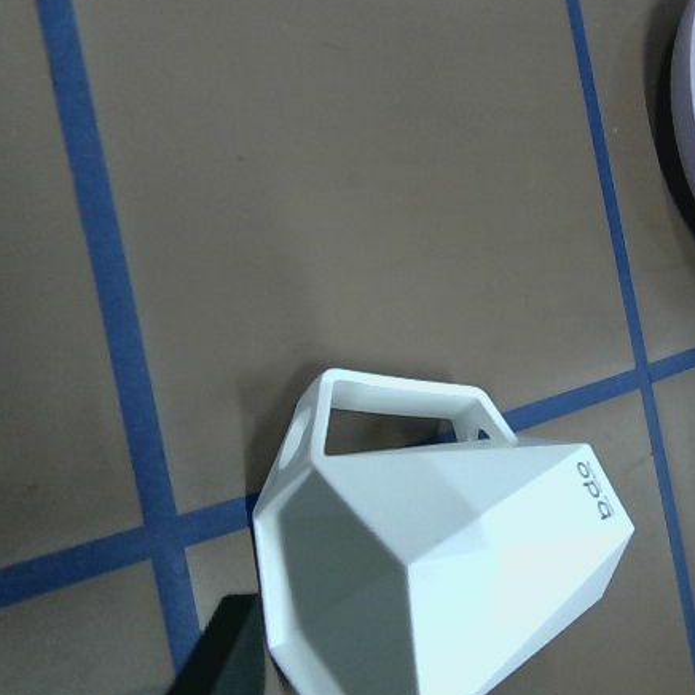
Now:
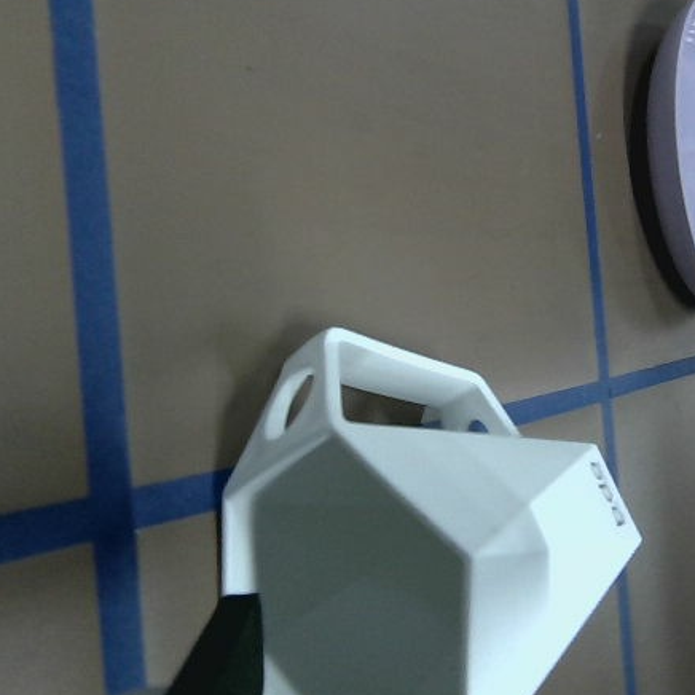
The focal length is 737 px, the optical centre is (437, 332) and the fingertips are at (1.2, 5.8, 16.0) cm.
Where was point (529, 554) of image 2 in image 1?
[475, 558]
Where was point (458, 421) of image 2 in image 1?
[467, 431]
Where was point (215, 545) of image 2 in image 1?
[253, 556]
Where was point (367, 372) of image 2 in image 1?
[369, 400]
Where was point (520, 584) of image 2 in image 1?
[466, 584]
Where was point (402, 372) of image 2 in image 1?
[403, 396]
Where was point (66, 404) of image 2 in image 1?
[118, 456]
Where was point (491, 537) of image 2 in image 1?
[433, 548]
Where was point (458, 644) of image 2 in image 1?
[405, 637]
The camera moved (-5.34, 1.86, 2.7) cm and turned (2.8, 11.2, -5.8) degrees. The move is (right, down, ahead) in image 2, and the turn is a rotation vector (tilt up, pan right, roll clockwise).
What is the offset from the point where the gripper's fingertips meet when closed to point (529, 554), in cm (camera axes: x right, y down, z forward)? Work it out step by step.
Match in image 1: (475, 558)
Lens distortion: small
Without the rotation = (475, 558) rotated by (-2.8, -11.2, 5.8) degrees = (304, 596)
Parallax in x = 304 - 529 = -225 px
Pixels from centre = 304 - 437 = -133 px
Depth = (focal length · move right - pixels from centre · move ahead) / parallax = (737 · (-5.34) - (-133) · 2.7) / (-225) = (-3935.58 - (-359.1)) / (-225) = -3576.48 / (-225) = 15.9 cm
Right of the camera = (x - centre x) · depth / focal length = (529 - 437) · 15.9 / 737 = 2.0 cm
Down from the camera = (y - centre y) · depth / focal length = (554 - 332) · 15.9 / 737 = 4.8 cm
From the fingertips = (right, down, depth) - fingertips = (2.0, 4.8, 15.9) - (1.2, 5.8, 16.0) = (0.8, -1.0, -0.1) cm
Is that point where the fingertips would close? maybe
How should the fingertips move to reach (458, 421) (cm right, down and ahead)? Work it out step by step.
Match in image 1: (467, 431)
Lens distortion: small
Without the rotation = (467, 431) rotated by (-2.8, -11.2, 5.8) degrees = (310, 465)
Parallax in x = 310 - 458 = -148 px
Pixels from centre = 310 - 437 = -127 px
Depth = (focal length · move right - pixels from centre · move ahead) / parallax = (737 · (-5.34) - (-127) · 2.7) / (-148) = (-3935.58 - (-342.9)) / (-148) = -3592.68 / (-148) = 24.3 cm
Right of the camera = (x - centre x) · depth / focal length = (458 - 437) · 24.3 / 737 = 0.7 cm
Down from the camera = (y - centre y) · depth / focal length = (421 - 332) · 24.3 / 737 = 2.9 cm
From the fingertips = (right, down, depth) - fingertips = (0.7, 2.9, 24.3) - (1.2, 5.8, 16.0) = (-0.5, -2.9, 8.3) cm
Is that point where the fingertips would close? no
